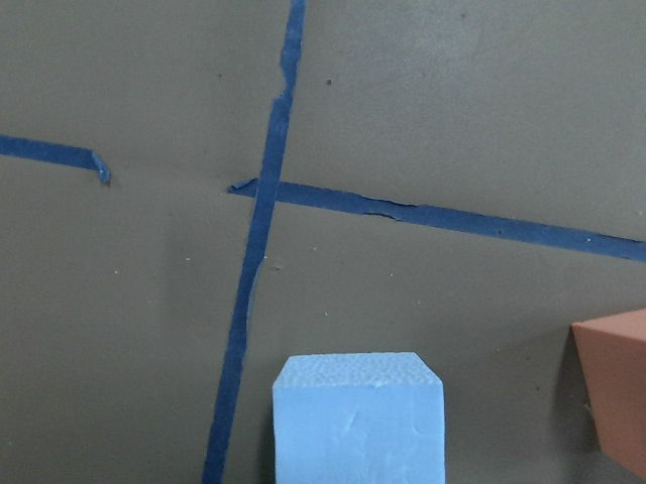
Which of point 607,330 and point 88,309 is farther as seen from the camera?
point 88,309

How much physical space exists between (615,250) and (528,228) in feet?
0.134

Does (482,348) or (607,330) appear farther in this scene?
(482,348)

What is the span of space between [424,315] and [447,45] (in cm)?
13.0

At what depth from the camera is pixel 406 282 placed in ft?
0.722

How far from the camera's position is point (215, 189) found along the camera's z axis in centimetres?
22.6

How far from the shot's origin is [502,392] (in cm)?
21.5

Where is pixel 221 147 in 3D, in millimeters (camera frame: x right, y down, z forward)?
(-50, -45, 228)

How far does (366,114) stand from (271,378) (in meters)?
0.134

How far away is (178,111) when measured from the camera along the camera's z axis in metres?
0.229

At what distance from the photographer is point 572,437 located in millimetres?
212

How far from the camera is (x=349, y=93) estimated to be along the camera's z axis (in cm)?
22.7

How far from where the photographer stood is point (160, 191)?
0.746 feet

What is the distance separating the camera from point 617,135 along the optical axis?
0.721 feet

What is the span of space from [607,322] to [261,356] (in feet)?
0.513

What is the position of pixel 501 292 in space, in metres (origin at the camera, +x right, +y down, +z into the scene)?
(0.083, 0.024, 0.218)

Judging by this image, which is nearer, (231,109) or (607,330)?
(607,330)

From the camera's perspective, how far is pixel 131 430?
221 millimetres

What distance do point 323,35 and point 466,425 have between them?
197mm

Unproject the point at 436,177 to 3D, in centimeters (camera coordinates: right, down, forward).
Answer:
(5.3, -3.0, 22.2)

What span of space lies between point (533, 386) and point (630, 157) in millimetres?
117
